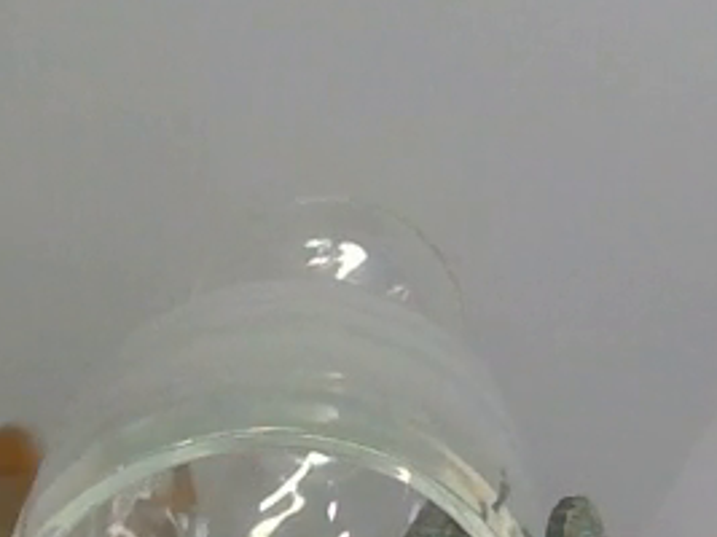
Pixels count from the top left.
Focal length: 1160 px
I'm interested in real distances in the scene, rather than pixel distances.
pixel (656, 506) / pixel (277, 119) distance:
58cm
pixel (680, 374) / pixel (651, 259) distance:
14cm
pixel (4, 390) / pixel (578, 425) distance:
46cm
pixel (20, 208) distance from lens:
65cm
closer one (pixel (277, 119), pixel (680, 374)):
pixel (277, 119)
